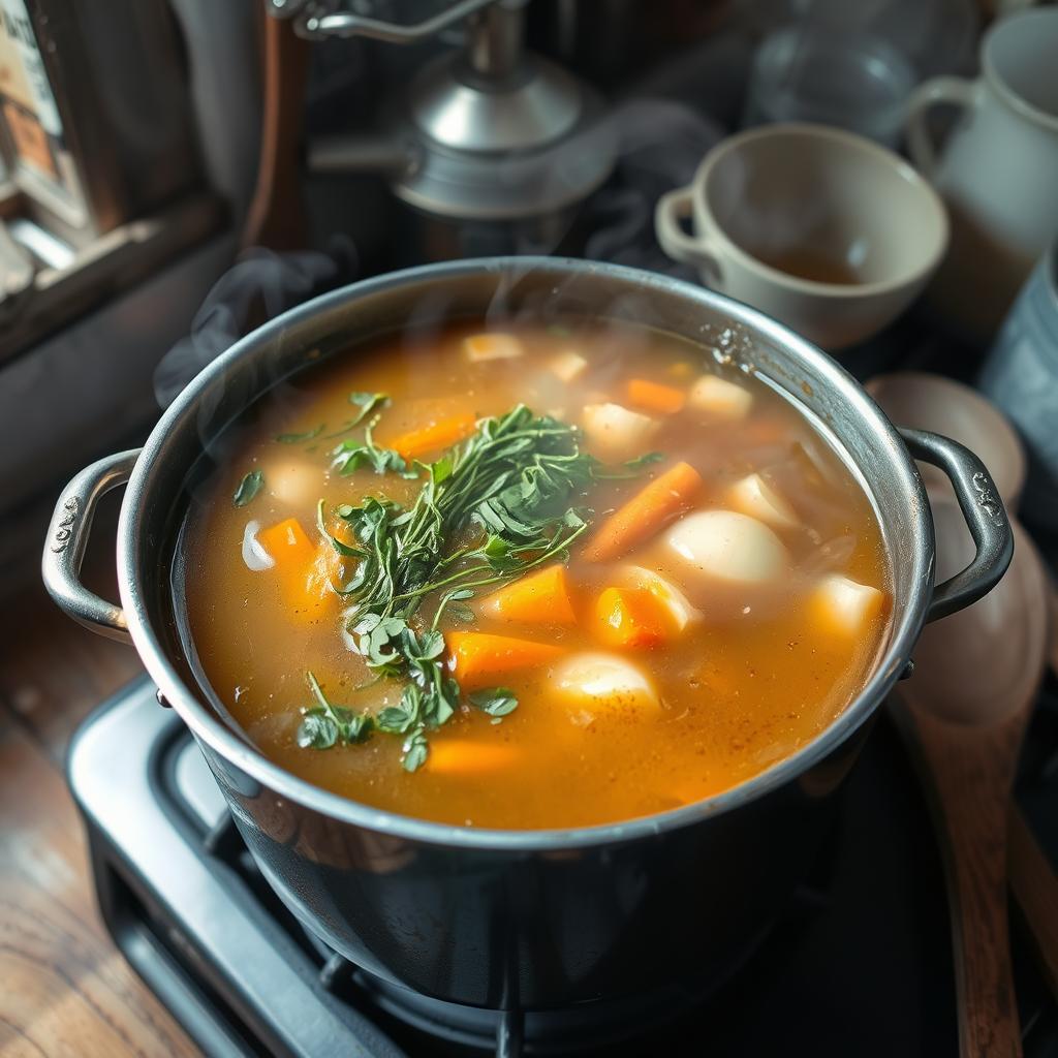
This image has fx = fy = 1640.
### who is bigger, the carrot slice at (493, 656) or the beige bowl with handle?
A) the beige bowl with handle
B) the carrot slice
A) the beige bowl with handle

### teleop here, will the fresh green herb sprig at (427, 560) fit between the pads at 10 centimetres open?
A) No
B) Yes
B) Yes

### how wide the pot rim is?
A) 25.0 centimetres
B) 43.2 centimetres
A) 25.0 centimetres

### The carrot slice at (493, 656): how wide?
1.7 centimetres

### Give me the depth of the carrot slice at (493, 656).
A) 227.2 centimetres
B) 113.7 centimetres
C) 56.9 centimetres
C) 56.9 centimetres

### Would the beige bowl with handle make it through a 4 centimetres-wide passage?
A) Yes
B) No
B) No

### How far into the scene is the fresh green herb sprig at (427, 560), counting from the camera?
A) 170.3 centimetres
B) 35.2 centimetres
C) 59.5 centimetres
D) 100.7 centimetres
C) 59.5 centimetres

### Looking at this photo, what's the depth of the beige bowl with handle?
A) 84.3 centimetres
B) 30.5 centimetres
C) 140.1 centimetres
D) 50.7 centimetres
A) 84.3 centimetres

